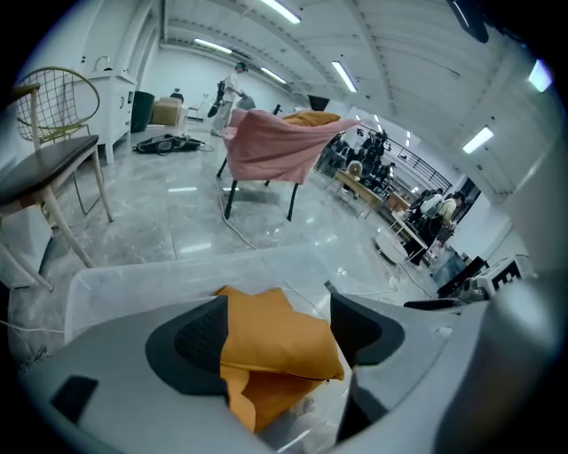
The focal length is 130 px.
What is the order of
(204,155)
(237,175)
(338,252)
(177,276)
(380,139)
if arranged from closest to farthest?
(177,276), (237,175), (338,252), (204,155), (380,139)

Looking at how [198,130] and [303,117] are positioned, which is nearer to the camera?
[303,117]

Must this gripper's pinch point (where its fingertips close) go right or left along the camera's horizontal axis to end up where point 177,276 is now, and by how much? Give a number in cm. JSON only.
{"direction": "left", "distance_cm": 41.4}

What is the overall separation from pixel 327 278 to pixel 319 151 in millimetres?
774

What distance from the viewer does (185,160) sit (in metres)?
1.119

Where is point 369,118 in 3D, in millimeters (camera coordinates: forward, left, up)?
(3615, -3158, 4064)

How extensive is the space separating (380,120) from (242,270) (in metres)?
6.080

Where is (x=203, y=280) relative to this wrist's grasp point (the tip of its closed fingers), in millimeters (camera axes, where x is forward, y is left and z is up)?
(357, 319, -149)

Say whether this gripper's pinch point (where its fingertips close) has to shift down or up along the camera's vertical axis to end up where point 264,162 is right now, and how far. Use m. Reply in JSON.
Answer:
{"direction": "up", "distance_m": 0.420}

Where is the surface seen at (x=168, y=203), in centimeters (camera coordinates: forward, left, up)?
(65.3, 68.1, 15.2)

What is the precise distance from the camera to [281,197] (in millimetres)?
1324

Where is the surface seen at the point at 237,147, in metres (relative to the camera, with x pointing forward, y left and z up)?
(0.619, 0.237, 0.423)

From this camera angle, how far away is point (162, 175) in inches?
31.95

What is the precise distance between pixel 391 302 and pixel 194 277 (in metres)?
1.318

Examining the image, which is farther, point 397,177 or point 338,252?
point 397,177

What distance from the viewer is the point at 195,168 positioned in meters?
1.072

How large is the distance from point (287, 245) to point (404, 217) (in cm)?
166.0

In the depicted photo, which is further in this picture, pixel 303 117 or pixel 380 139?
pixel 380 139

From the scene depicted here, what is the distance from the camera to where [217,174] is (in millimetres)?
1110

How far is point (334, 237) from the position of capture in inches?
46.22

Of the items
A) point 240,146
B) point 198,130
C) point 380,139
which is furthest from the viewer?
point 380,139

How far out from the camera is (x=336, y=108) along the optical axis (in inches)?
155.29

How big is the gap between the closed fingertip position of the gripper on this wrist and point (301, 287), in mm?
582

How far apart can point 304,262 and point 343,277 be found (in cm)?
29.4

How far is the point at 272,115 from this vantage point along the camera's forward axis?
0.492 m

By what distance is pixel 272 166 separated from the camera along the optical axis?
730 millimetres

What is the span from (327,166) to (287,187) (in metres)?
3.547
